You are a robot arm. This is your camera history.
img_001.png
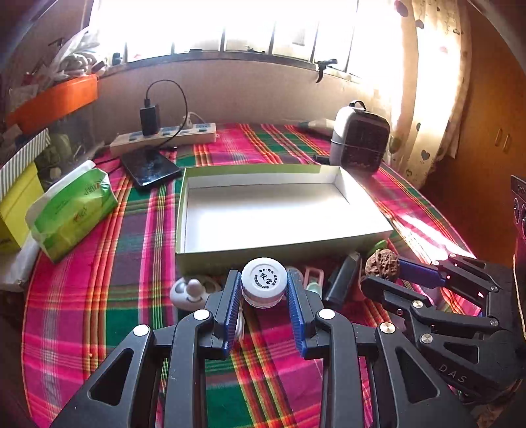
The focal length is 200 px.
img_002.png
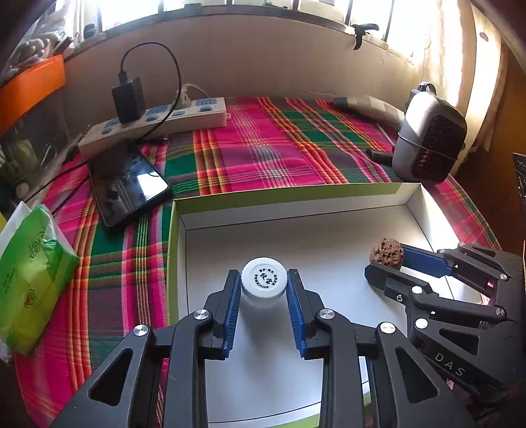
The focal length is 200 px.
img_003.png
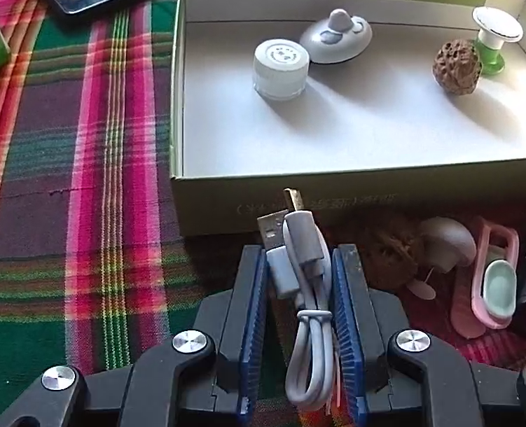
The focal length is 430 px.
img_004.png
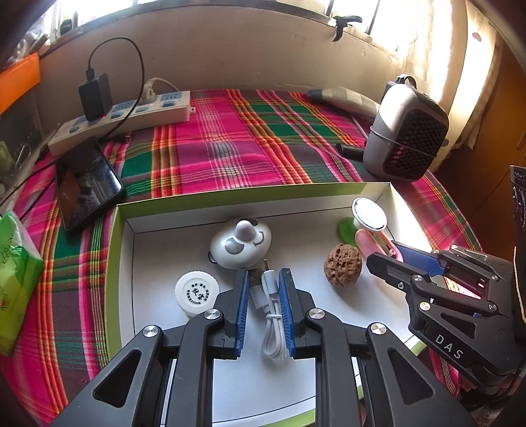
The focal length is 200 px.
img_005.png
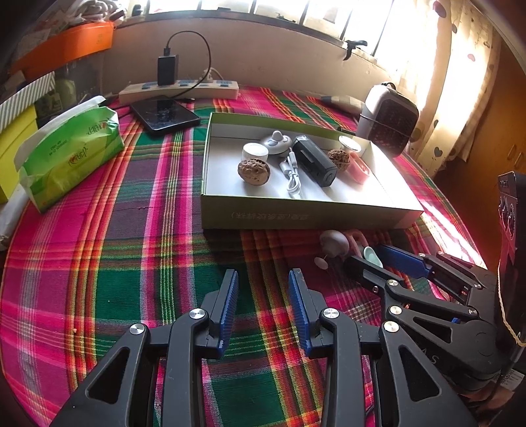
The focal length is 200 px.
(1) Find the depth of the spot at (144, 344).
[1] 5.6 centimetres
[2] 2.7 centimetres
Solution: [1] 5.6 centimetres
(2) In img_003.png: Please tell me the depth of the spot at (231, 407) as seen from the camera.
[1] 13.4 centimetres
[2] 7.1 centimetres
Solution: [2] 7.1 centimetres
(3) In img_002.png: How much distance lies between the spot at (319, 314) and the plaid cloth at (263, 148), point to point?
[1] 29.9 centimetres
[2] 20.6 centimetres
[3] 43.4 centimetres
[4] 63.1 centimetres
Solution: [2] 20.6 centimetres
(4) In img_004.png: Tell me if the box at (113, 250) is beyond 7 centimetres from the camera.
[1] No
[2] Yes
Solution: [2] Yes
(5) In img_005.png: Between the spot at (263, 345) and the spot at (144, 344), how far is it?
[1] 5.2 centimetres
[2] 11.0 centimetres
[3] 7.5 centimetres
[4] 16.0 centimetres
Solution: [3] 7.5 centimetres
